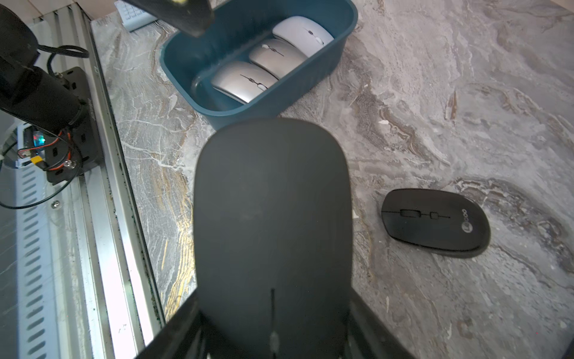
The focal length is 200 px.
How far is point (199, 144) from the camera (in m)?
0.279
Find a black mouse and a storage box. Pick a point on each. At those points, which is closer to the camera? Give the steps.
Black mouse: at (435, 220), depth ≈ 19.2 cm
Storage box: at (192, 57), depth ≈ 29.5 cm
Comparison: 19.2 < 29.5
Closer: black mouse
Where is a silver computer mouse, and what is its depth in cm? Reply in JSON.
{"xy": [276, 55], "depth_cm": 29.2}
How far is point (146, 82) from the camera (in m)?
0.332
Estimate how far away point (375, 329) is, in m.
0.063
